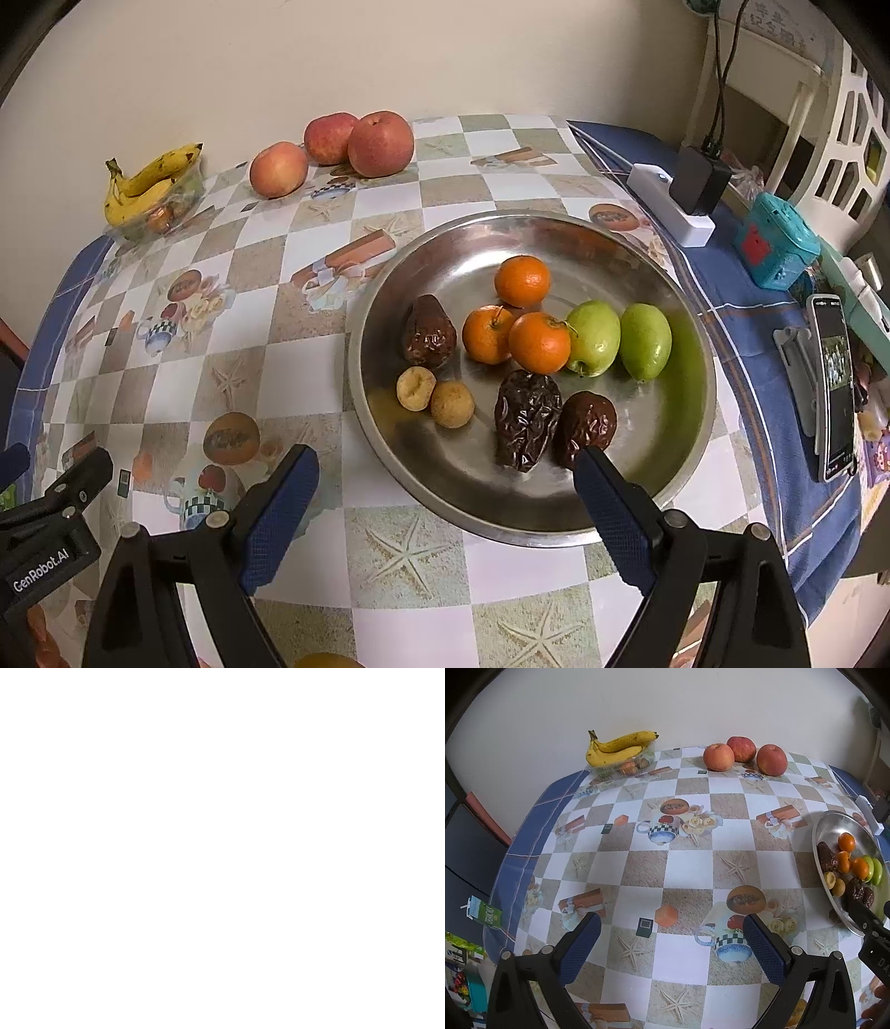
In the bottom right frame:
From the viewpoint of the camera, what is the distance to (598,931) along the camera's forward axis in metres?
0.098

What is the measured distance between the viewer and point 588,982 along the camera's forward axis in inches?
7.00

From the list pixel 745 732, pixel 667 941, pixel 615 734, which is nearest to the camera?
pixel 667 941

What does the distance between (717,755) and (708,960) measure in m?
0.373

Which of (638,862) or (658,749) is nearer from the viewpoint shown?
(638,862)

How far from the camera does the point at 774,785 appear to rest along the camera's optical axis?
28.5 cm

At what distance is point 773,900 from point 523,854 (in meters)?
0.580

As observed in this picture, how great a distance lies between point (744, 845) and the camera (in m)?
0.239

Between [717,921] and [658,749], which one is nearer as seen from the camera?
[717,921]

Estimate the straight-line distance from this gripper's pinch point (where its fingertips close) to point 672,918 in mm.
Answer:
85

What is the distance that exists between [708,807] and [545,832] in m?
0.414

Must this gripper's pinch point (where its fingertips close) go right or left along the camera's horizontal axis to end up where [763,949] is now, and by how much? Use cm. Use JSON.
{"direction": "right", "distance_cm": 5.1}

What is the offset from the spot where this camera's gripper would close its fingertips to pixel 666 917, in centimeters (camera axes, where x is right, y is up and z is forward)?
(-0.5, -3.3, 8.0)

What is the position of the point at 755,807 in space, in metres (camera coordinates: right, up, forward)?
(0.152, 0.099, 0.266)

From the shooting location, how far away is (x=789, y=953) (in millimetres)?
59

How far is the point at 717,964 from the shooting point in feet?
0.555

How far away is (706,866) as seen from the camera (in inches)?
9.30

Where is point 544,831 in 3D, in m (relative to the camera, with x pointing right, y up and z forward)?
(-0.343, 0.088, 0.369)

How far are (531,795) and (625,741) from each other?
2.106ft

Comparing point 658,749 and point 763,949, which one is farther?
point 658,749

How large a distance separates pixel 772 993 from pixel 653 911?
0.628ft

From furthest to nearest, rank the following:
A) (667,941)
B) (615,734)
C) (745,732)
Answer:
1. (615,734)
2. (745,732)
3. (667,941)

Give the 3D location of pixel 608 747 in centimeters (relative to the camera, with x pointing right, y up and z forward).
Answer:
(-17.0, 32.0, 36.8)

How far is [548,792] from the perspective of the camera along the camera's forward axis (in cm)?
51.0

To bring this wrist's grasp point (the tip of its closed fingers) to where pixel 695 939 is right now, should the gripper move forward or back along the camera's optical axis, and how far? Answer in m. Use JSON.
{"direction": "forward", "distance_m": 0.059}

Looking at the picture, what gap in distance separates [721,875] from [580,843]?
0.883 feet

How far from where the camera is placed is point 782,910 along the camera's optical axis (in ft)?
0.599
